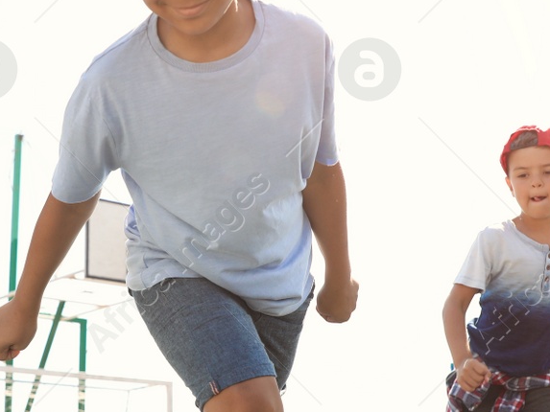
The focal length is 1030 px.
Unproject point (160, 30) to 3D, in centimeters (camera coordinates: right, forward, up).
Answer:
(-26, 233, 40)

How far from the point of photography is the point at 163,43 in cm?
232

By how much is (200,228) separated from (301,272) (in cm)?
32

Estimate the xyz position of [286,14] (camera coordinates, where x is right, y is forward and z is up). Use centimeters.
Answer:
(2, 242, 44)

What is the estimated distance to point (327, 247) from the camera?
8.69ft

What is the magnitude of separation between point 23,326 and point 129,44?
68 centimetres

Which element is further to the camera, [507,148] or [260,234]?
[507,148]

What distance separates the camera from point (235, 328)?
7.11 feet

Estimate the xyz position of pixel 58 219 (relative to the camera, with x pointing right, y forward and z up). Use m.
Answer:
(-0.49, 2.31, -0.03)

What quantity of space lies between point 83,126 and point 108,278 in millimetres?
14552

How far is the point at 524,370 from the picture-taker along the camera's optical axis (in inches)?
148

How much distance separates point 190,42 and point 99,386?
49.2 ft

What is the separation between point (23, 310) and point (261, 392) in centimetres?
59

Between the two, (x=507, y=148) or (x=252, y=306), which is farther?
(x=507, y=148)

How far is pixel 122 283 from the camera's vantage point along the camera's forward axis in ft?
56.1

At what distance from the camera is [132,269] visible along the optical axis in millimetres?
2420

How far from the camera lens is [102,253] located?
55.7ft

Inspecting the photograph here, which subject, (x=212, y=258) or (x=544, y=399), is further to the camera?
(x=544, y=399)

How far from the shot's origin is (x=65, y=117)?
232 centimetres

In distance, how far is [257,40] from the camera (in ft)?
7.68

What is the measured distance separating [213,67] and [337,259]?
2.14 feet
